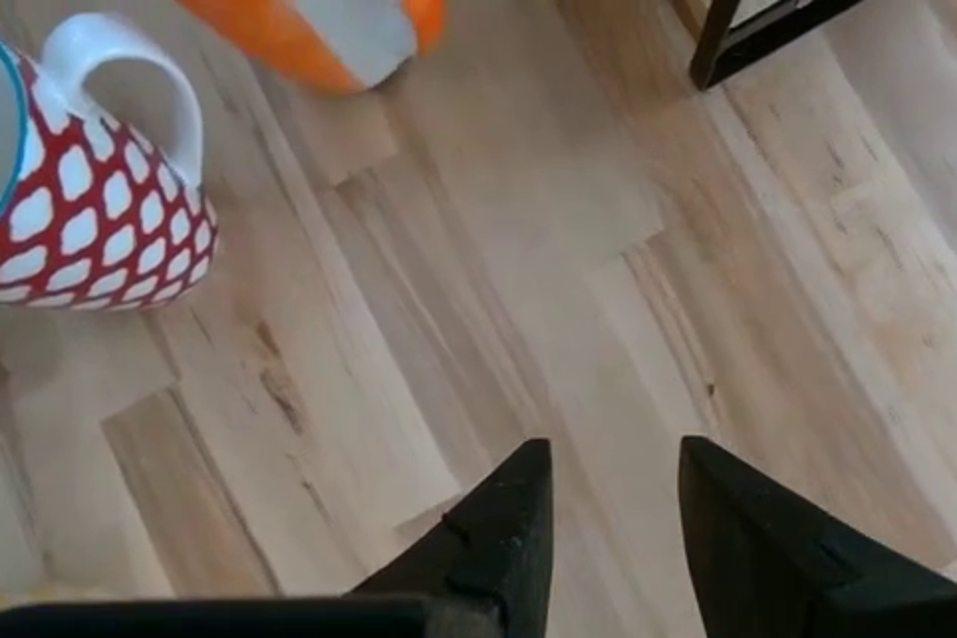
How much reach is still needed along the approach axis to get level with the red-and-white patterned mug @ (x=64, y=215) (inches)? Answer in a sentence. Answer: Along the tool axis, the red-and-white patterned mug @ (x=64, y=215) sits beyond the tool tip by 4.0 in.
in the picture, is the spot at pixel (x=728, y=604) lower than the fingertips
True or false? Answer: True.
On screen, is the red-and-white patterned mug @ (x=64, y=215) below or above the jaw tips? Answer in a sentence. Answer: The red-and-white patterned mug @ (x=64, y=215) appears above the jaw tips in the photo.
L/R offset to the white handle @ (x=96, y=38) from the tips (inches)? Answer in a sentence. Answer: The left-right offset of the white handle @ (x=96, y=38) with respect to the end effector is 6.0 in to the left.
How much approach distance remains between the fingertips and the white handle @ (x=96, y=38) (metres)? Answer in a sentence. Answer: Along where the gripper points, the separation between its tips and the white handle @ (x=96, y=38) is 0.118 m.
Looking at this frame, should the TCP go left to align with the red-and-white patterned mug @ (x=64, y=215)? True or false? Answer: true
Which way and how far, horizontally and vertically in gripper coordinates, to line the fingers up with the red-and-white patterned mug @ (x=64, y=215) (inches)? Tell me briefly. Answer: You'd move 6.4 in to the left and 1.1 in up.
